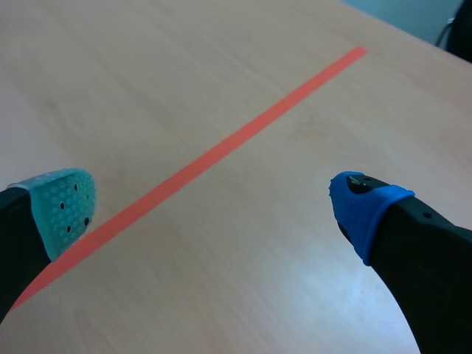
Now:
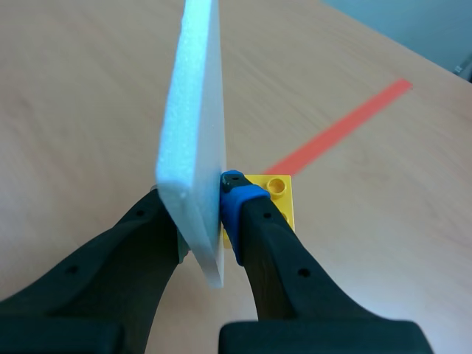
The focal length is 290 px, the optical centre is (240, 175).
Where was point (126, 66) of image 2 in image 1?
[121, 67]
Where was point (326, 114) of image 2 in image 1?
[282, 87]
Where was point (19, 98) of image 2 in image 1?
[47, 102]
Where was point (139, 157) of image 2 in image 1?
[133, 137]
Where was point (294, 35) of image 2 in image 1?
[262, 18]
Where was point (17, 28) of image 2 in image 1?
[39, 47]
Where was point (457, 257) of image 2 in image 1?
hidden
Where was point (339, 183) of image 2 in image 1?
[285, 142]
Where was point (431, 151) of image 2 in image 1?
[372, 109]
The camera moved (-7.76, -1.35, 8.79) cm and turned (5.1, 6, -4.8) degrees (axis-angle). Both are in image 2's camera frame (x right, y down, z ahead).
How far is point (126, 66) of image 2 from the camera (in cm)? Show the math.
Same point in image 1: (121, 67)
Lens distortion: small
With the camera's turn undone = (121, 67) rotated by (-5.1, -6, 4.8) degrees = (97, 80)
Disparity in x = 97 - 126 = -29 px
Pixels from centre = 97 - 240 = -143 px
Depth = (focal length * move right - pixels from centre * move ahead) / disparity = (290 * (-7.76) - (-143) * 8.79) / (-29) = (-2250.4 - (-1256.97)) / (-29) = -993.43 / (-29) = 34.3 cm
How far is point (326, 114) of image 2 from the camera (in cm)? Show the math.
Same point in image 1: (282, 87)
Lens distortion: small
With the camera's turn undone = (282, 87) rotated by (-5.1, -6, 4.8) degrees = (257, 118)
Disparity in x = 257 - 326 = -69 px
Pixels from centre = 257 - 240 = 17 px
Depth = (focal length * move right - pixels from centre * move ahead) / disparity = (290 * (-7.76) - 17 * 8.79) / (-69) = (-2250.4 - 149.43) / (-69) = -2399.83 / (-69) = 34.8 cm
